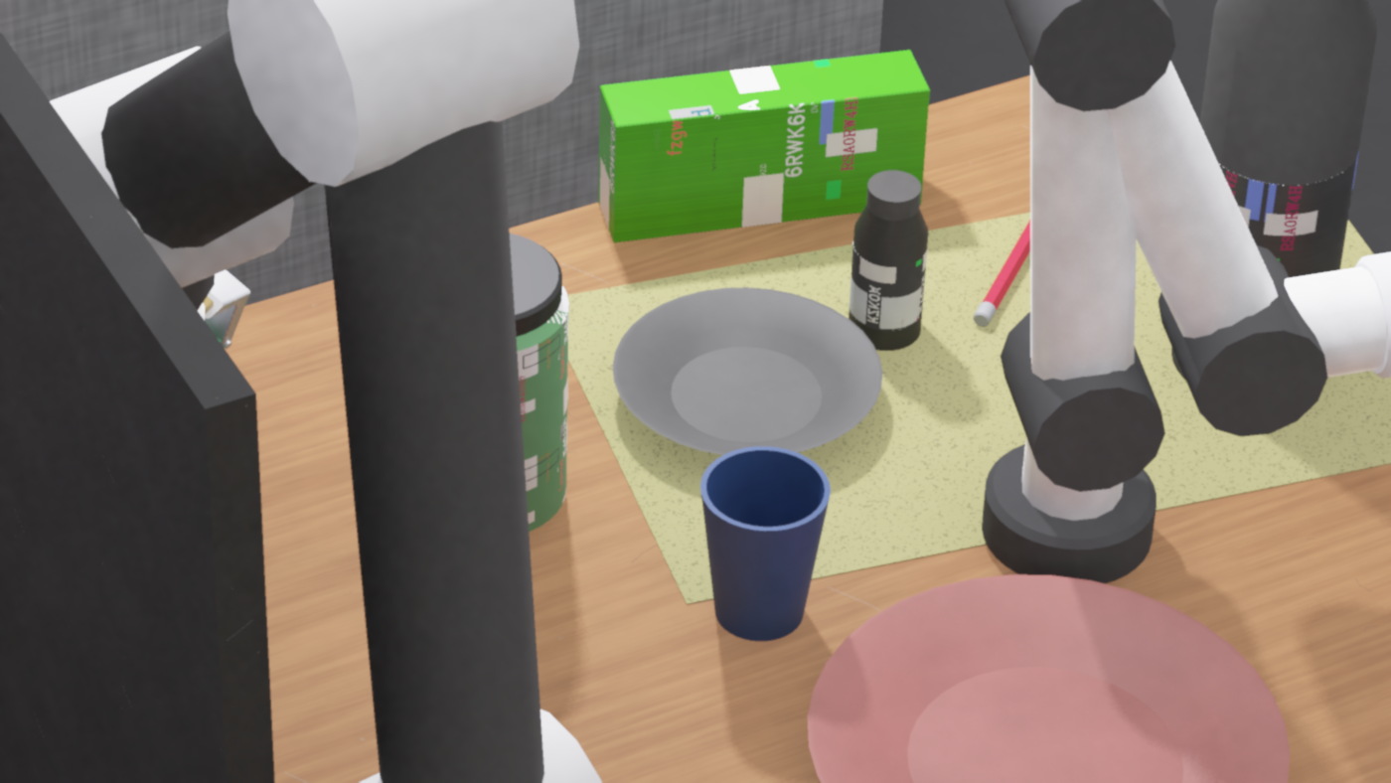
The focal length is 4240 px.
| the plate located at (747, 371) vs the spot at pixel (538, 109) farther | The spot at pixel (538, 109). |
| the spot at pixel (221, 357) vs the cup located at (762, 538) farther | The cup located at (762, 538). |
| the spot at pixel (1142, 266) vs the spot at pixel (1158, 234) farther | The spot at pixel (1142, 266). |
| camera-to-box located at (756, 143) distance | 2.5 meters. |
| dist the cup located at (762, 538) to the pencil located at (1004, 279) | 0.4 meters. |
